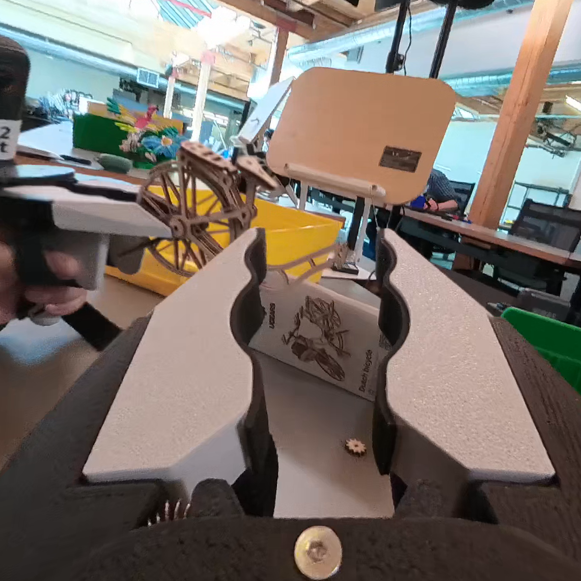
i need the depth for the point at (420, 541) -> Around 52 mm.
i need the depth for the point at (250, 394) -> Around 77 mm.
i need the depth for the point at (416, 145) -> Around 689 mm.
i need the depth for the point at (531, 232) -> Around 2499 mm.
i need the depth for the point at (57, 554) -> Around 58 mm.
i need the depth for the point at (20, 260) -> Around 269 mm.
